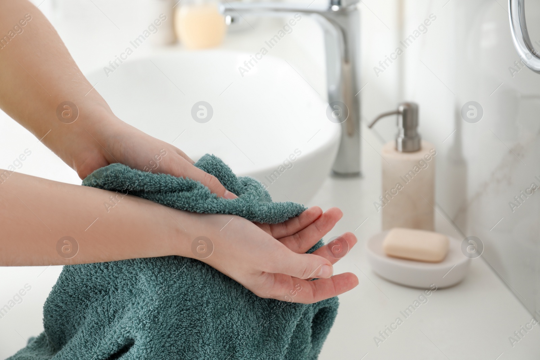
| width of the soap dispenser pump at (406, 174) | 7 centimetres |
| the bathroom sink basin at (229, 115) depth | 128 centimetres |
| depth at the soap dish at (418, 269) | 87 centimetres |
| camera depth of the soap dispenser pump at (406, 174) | 96 centimetres |
